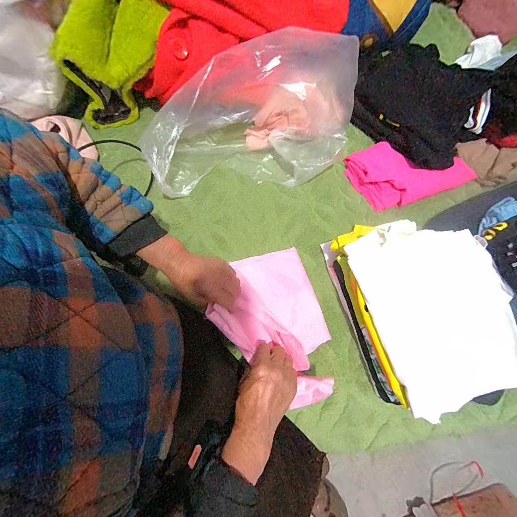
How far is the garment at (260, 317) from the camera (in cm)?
39.9
